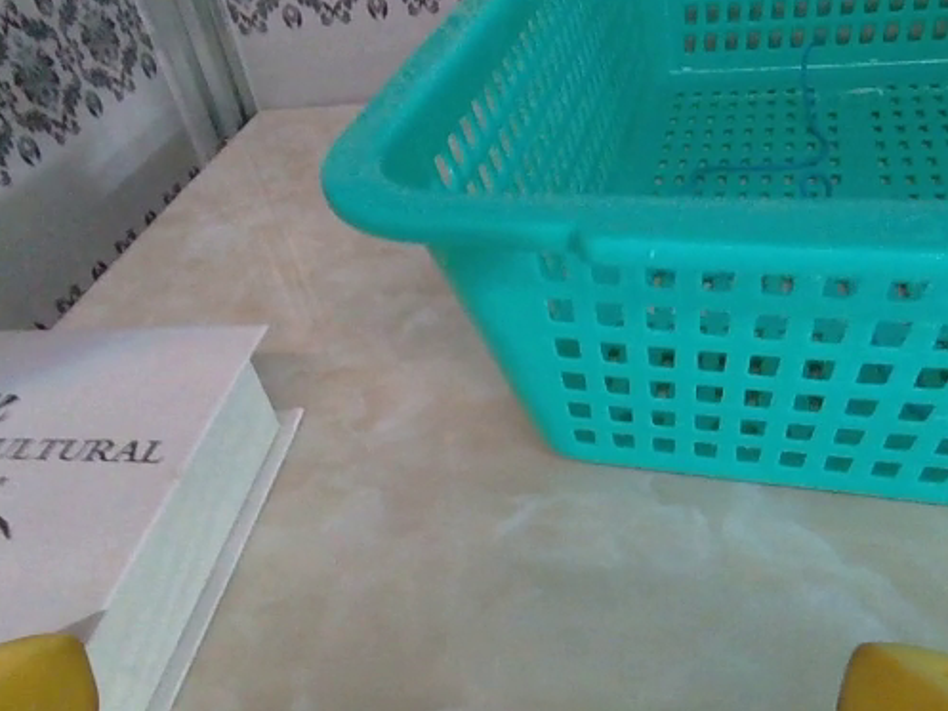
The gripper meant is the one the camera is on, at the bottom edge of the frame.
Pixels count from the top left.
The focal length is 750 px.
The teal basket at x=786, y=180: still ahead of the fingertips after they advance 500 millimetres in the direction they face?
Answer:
nope
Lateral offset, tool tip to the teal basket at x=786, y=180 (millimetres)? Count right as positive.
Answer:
+136
